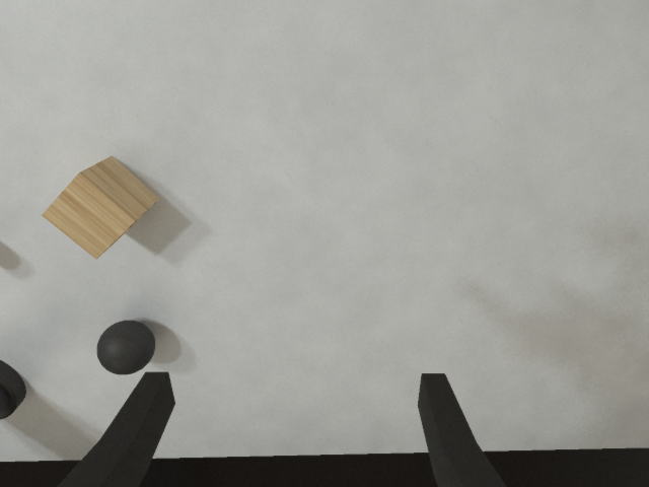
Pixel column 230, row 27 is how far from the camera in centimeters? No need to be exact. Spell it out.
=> Thirty-four centimetres.
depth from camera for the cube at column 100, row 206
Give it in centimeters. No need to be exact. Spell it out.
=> Thirty-five centimetres.
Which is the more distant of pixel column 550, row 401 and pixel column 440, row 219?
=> Pixel column 550, row 401.
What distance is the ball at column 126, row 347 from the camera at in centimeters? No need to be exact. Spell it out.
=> Forty-three centimetres.
